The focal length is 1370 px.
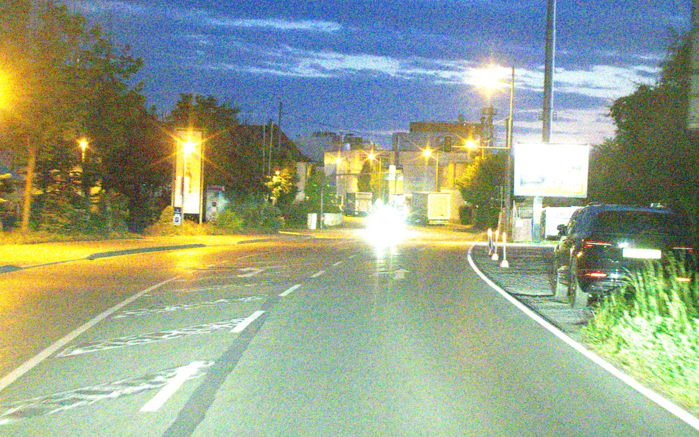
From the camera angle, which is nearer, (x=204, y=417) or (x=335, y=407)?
(x=204, y=417)

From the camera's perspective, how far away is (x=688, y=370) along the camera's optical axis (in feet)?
35.7

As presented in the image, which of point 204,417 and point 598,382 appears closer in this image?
point 204,417

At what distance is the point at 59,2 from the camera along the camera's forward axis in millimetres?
43073

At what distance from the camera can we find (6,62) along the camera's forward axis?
1647 inches

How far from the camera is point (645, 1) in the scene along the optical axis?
14.2 metres

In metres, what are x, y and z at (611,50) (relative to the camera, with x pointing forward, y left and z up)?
(14.33, -2.74, 1.74)

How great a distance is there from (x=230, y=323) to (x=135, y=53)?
107ft

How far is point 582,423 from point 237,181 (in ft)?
231

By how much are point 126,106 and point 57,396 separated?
38082mm

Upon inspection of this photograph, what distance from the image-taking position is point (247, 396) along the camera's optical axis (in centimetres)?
1059

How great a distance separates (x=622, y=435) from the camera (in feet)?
29.8

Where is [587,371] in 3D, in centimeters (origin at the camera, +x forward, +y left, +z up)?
(1277, -221, -141)

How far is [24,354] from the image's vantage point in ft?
43.6

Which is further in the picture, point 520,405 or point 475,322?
point 475,322

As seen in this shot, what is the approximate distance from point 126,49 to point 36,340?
34.7 m

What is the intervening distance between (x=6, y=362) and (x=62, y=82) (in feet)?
98.1

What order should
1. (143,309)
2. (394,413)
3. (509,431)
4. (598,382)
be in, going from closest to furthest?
1. (509,431)
2. (394,413)
3. (598,382)
4. (143,309)

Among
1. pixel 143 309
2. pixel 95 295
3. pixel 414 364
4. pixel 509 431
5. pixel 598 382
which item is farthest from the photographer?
pixel 95 295

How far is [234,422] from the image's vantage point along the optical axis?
30.8ft

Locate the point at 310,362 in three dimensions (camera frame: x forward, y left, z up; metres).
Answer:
(13.07, 0.37, -1.35)

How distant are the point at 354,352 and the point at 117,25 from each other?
97.6 ft

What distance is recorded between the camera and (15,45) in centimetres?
4243
